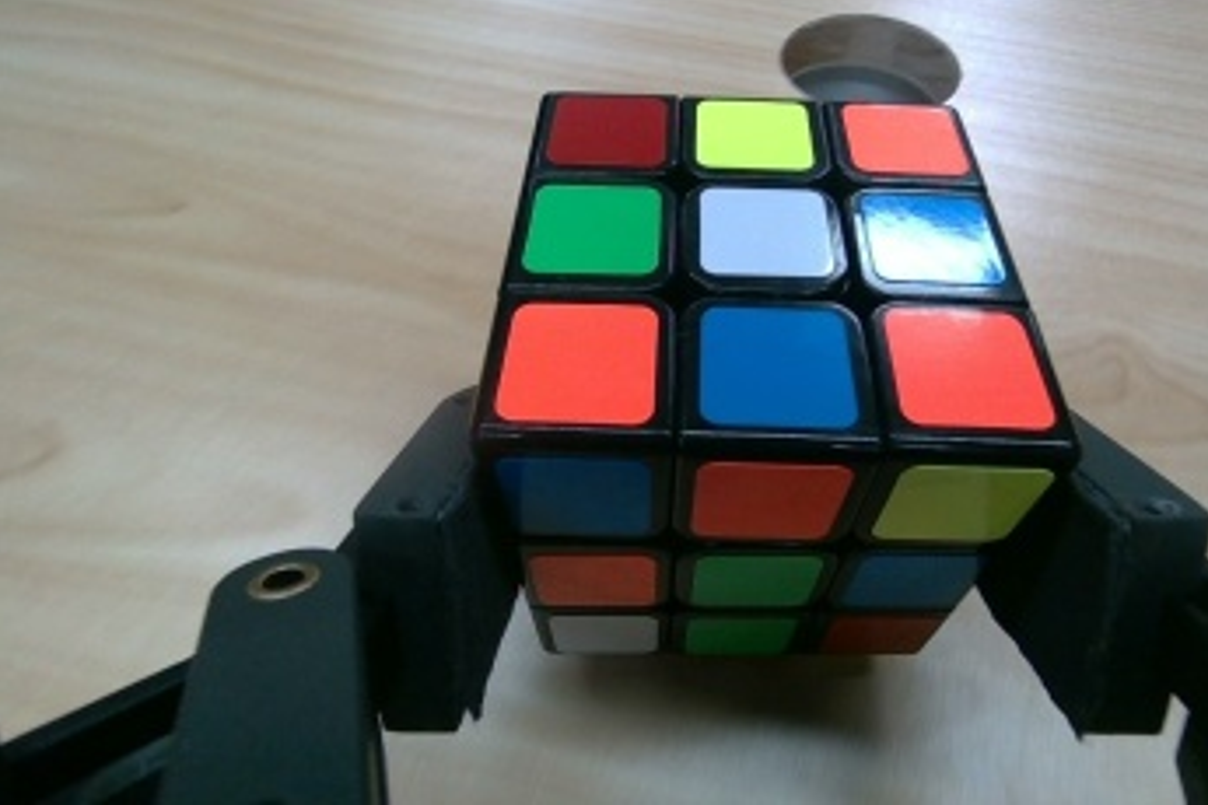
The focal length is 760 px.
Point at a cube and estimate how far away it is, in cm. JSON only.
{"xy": [772, 428], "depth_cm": 6.4}
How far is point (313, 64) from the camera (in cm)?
21.0
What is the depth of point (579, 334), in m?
0.069
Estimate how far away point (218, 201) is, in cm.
17.9
